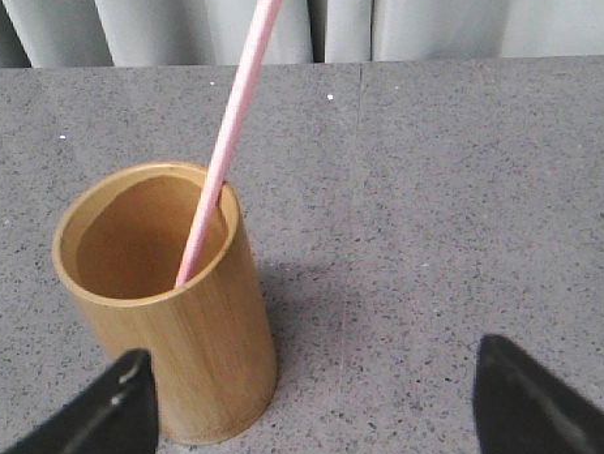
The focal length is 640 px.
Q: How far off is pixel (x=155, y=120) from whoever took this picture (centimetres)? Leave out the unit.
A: 53.9
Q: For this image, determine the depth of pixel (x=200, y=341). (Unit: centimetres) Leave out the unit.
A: 26.8
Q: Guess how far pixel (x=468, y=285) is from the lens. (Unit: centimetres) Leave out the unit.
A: 39.5
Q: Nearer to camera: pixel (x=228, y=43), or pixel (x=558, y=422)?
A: pixel (x=558, y=422)
